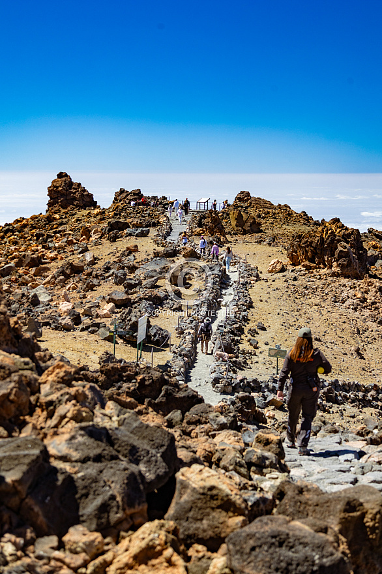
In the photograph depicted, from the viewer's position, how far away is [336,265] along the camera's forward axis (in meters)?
24.6

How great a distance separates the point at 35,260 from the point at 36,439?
26887mm

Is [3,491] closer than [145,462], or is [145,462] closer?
[3,491]

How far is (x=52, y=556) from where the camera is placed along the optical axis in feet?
11.1

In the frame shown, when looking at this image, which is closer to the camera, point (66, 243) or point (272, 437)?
point (272, 437)

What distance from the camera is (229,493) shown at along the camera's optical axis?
411 centimetres

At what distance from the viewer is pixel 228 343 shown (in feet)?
48.6

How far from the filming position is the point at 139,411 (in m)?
6.45

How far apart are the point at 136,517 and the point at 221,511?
703 mm

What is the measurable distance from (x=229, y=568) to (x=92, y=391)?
94.3 inches

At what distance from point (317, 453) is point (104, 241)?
86.7 feet

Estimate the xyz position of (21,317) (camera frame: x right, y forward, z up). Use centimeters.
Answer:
(-525, 1520, -94)

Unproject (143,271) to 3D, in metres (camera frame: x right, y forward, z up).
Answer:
(-2.26, 23.44, 0.73)

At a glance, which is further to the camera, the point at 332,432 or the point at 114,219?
the point at 114,219

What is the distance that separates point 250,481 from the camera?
5.11 meters

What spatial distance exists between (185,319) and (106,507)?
13.7 m

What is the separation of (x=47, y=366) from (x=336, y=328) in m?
15.6

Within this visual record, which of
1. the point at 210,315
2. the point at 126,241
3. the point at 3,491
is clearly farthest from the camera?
the point at 126,241

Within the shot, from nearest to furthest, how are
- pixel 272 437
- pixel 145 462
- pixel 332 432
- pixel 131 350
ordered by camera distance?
pixel 145 462 < pixel 272 437 < pixel 332 432 < pixel 131 350

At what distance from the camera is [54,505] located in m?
3.71

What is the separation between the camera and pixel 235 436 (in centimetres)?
647

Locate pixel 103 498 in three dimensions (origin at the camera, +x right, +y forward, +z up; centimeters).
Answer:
(-68, 383, -165)

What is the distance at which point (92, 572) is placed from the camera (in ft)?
11.1
